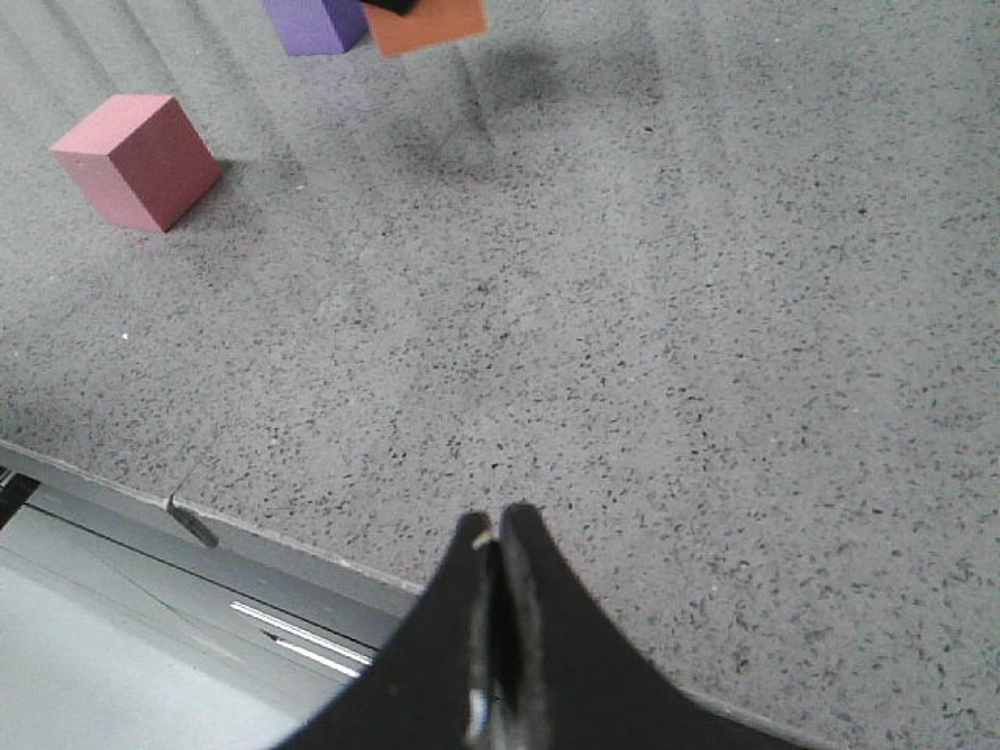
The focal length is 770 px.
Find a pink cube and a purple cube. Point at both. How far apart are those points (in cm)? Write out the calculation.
Pink cube: pixel (136, 157), depth ~ 45.2 cm
Purple cube: pixel (314, 27), depth ~ 58.4 cm
Difference across the image ~ 15.1 cm
Depth difference = 58.4 - 45.2 = 13.2 cm
Straight-line distance = sqrt(difference across the image**2 + depth difference**2) = sqrt(15.1**2 + 13.2**2) = 20.1 cm
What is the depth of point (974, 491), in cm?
24.1
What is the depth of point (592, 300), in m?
0.34
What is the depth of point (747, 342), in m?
0.30
